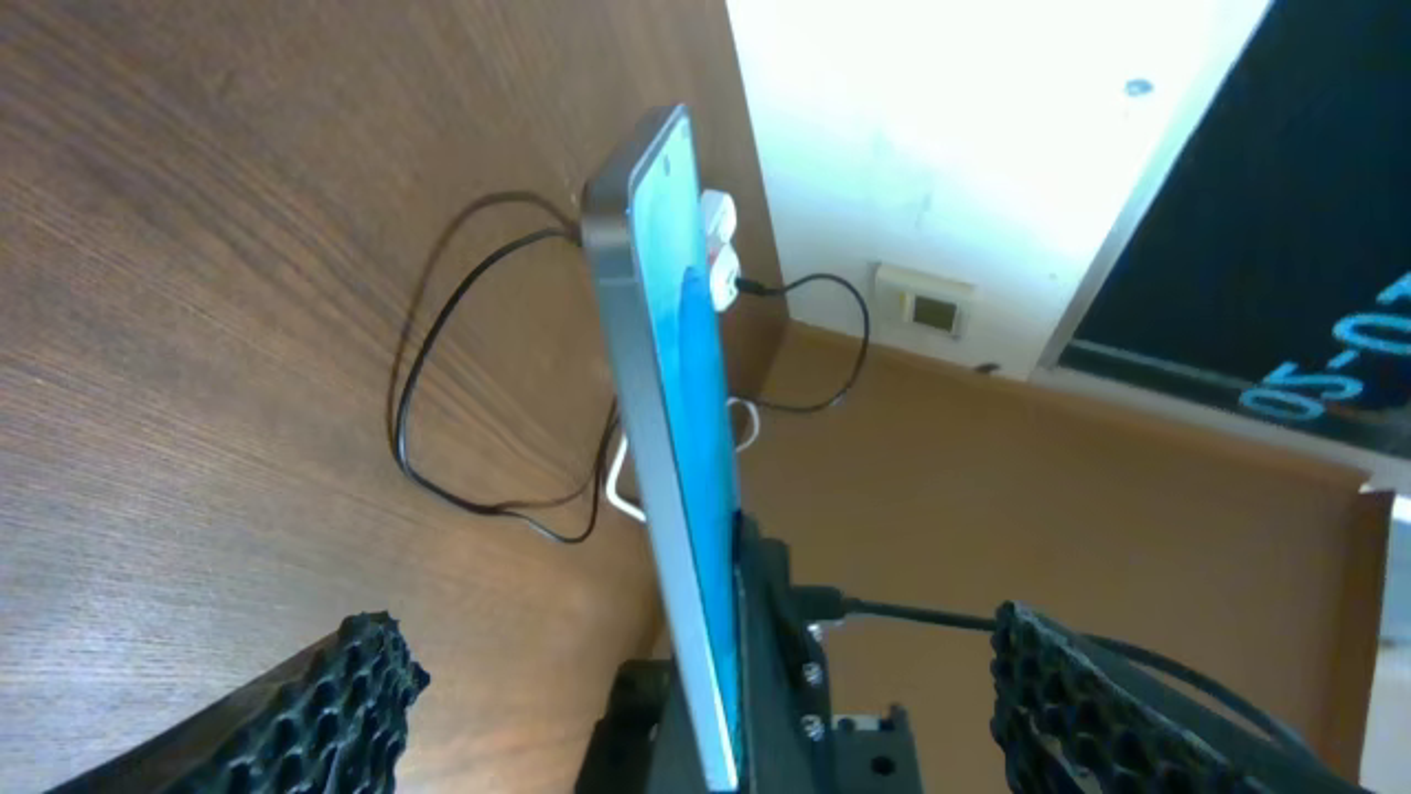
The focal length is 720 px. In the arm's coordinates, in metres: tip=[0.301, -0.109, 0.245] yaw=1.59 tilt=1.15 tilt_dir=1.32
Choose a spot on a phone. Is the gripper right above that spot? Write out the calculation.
Phone: pixel (644, 239)
Where the gripper would land: left of the image
Offset right in the image ≈ 0.037 m
Offset up in the image ≈ 0.037 m
Image right, in the arm's axes = (cos(yaw), sin(yaw)) = (cos(1.59), sin(1.59)) = (-0.019, 1.000)
Image up, in the arm's axes = (-sin(yaw), cos(yaw)) = (-1.000, -0.019)
Move = offset right × image right + offset up × image up = 0.037 × (-0.019, 1.000) + 0.037 × (-1.000, -0.019) = (-0.038, 0.036) m
Goal = tip + move = (0.301, -0.109) + (-0.038, 0.036) = (0.263, -0.073) m
Distance to move = √((-0.038)² + 0.036²) = 0.052 m
Lined up (within 0.02 m)? 0.052 ≥ 0.02, so no
